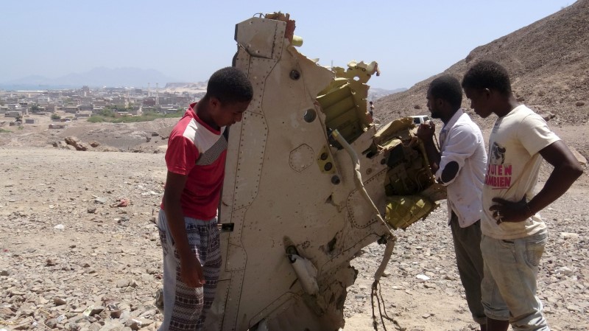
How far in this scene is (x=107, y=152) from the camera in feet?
52.7

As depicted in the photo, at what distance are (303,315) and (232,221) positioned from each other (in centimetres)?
97

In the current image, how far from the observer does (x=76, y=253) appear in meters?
6.12

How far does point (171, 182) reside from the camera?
2.66 meters

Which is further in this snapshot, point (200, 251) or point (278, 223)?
point (278, 223)

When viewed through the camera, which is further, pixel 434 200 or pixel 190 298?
pixel 434 200

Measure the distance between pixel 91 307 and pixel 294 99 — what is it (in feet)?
8.46

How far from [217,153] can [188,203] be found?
0.31m

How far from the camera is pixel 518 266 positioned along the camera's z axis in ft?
9.79

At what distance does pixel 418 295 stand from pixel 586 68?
844 inches

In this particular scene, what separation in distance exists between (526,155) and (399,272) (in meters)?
3.43

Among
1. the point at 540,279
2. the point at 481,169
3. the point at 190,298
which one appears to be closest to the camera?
the point at 190,298

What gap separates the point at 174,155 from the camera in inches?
105

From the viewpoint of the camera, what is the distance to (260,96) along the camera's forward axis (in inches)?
133

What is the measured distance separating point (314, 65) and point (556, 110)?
19211 millimetres

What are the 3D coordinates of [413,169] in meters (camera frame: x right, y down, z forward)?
(0.87, 0.03, 4.02)

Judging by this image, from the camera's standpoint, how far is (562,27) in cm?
2917

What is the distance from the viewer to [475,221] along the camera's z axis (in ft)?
11.7

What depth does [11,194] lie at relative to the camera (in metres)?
8.34

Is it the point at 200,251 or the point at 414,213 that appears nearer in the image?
the point at 200,251

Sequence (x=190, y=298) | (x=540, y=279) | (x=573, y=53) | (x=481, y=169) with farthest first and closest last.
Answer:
(x=573, y=53) → (x=540, y=279) → (x=481, y=169) → (x=190, y=298)

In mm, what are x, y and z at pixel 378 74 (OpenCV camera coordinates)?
(619, -676, 4070)

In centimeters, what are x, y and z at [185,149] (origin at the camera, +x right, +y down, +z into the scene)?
(-53, -8, 267)
